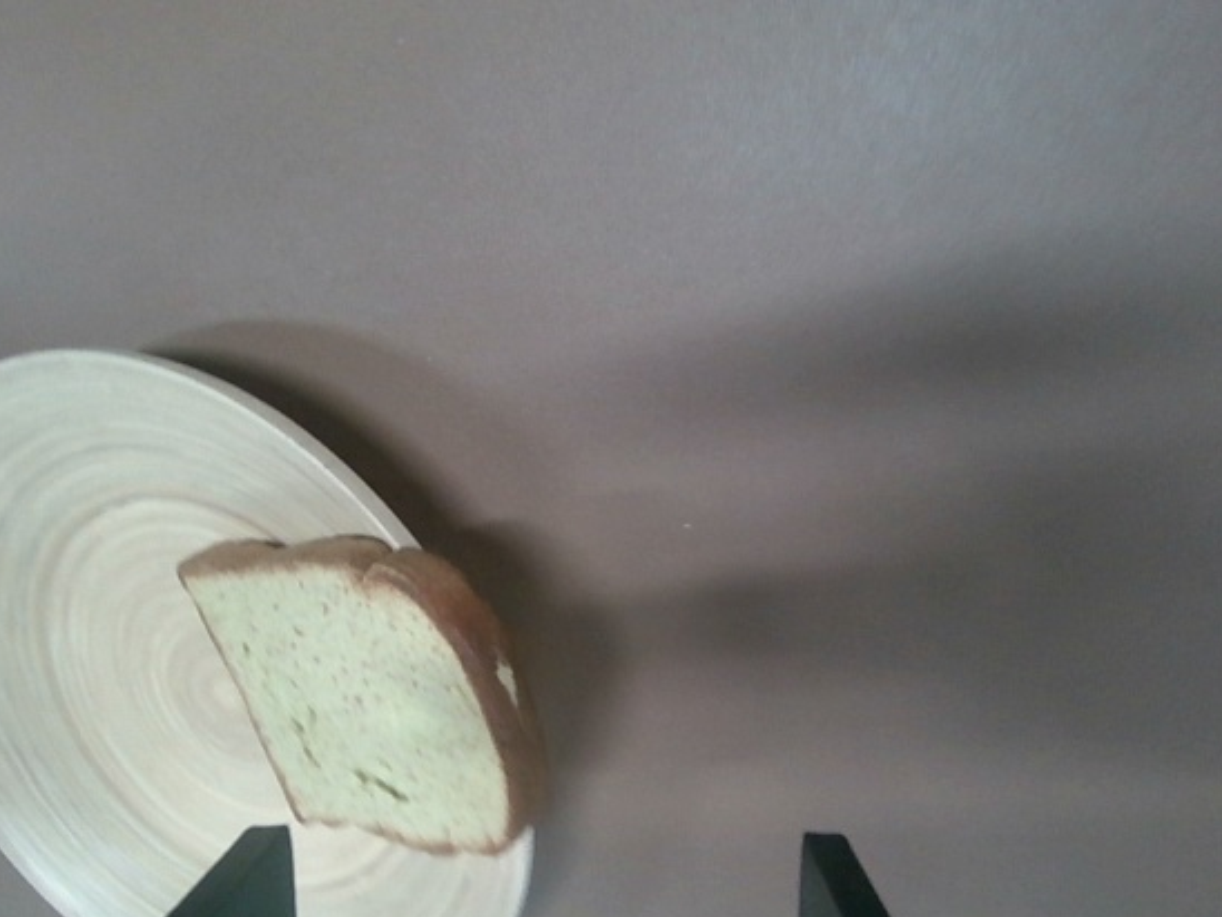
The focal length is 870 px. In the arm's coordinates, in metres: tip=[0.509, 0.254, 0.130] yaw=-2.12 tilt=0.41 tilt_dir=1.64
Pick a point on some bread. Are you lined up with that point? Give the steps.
Bread: at (366, 657)
Where the gripper would land: (713, 585)
Error right in the picture ≈ -0.100 m
Error up in the picture ≈ -0.015 m
Picture right, in the arm's axes = (cos(yaw), sin(yaw)) = (cos(-2.12), sin(-2.12)) = (-0.522, -0.853)
Picture up, in the arm's axes = (-sin(yaw), cos(yaw)) = (0.853, -0.522)
Move = error right × picture right + error up × picture up = -0.100 × (-0.522, -0.853) + (-0.015) × (0.853, -0.522) = (0.039, 0.093) m
New position = tip + move = (0.509, 0.254) + (0.039, 0.093) = (0.548, 0.347) m
Distance to move = √(0.039² + 0.093²) = 0.101 m
Lined up (within 0.02 m)? 0.101 ≥ 0.02, so no
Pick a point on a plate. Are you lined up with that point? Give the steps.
Plate: at (59, 480)
Where the gripper would land: (713, 585)
Error right in the picture ≈ -0.255 m
Error up in the picture ≈ 0.021 m
Picture right, in the arm's axes = (cos(yaw), sin(yaw)) = (cos(-2.12), sin(-2.12)) = (-0.522, -0.853)
Picture up, in the arm's axes = (-sin(yaw), cos(yaw)) = (0.853, -0.522)
Move = error right × picture right + error up × picture up = -0.255 × (-0.522, -0.853) + 0.021 × (0.853, -0.522) = (0.151, 0.207) m
New position = tip + move = (0.509, 0.254) + (0.151, 0.207) = (0.660, 0.461) m
Distance to move = √(0.151² + 0.207²) = 0.256 m
Lined up (within 0.02 m)? 0.256 ≥ 0.02, so no
